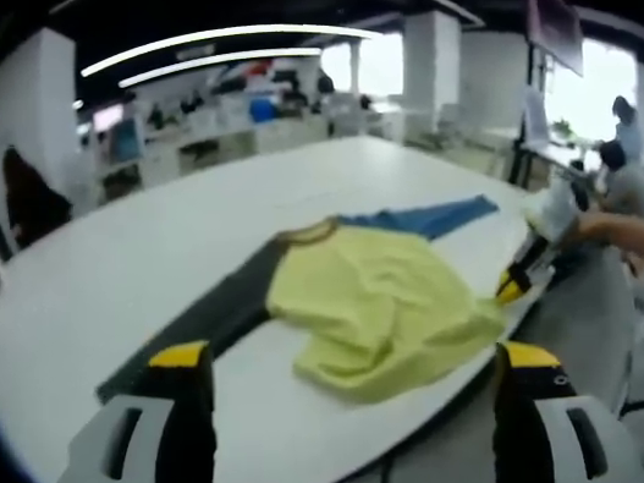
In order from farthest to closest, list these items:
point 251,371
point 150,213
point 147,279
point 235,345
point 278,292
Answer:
1. point 150,213
2. point 147,279
3. point 278,292
4. point 235,345
5. point 251,371

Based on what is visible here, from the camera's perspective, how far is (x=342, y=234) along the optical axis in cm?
53.4

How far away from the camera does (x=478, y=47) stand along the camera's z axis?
3.171m

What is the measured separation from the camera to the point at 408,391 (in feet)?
0.817

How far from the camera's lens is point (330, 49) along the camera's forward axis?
16.051ft

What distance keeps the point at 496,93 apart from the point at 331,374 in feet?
17.033

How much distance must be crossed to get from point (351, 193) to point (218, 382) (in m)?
0.582

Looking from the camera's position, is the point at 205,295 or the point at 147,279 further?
the point at 147,279

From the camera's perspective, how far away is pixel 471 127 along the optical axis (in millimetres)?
4063

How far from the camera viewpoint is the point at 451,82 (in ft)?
11.555

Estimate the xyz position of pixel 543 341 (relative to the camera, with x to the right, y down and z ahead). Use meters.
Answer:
(0.311, 0.149, 0.251)

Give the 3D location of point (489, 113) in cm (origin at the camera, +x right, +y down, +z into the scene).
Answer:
(301.7, -238.9, 362.8)

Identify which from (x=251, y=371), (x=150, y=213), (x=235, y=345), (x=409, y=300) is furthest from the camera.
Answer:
(x=150, y=213)

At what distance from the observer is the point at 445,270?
408 mm

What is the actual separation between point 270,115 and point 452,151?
2.865m

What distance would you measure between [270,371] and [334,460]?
0.136 meters

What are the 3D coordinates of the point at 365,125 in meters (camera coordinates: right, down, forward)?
(0.418, -1.160, 2.390)

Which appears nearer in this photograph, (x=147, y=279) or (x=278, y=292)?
(x=278, y=292)

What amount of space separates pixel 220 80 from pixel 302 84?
1951mm

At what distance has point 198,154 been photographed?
4.459m

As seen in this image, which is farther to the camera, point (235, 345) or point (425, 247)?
point (425, 247)

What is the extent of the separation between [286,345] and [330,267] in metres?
0.168

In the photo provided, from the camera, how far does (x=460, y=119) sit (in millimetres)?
3401
